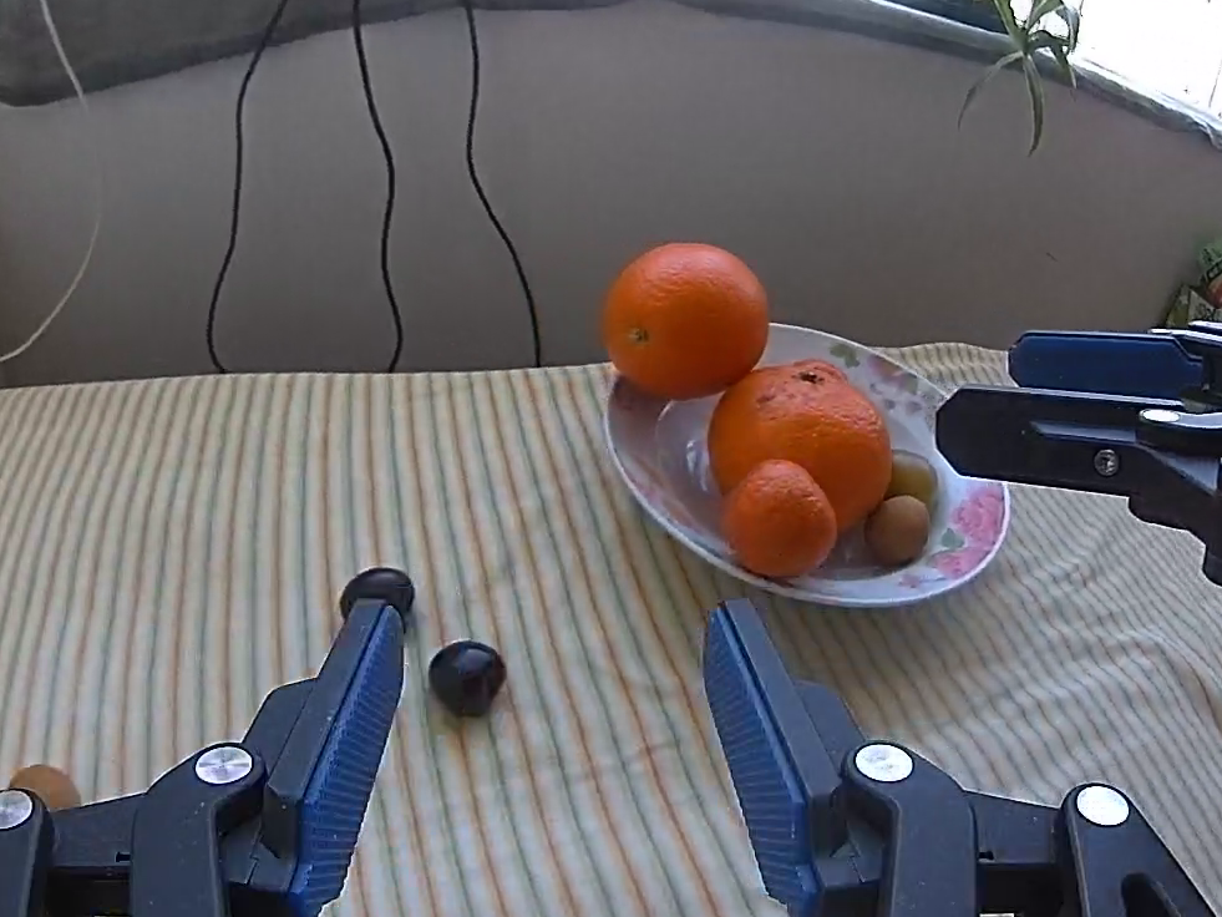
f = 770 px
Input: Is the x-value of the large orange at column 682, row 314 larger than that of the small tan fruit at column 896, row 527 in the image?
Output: no
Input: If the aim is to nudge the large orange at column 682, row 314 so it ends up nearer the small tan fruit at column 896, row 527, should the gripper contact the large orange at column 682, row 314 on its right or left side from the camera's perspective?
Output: left
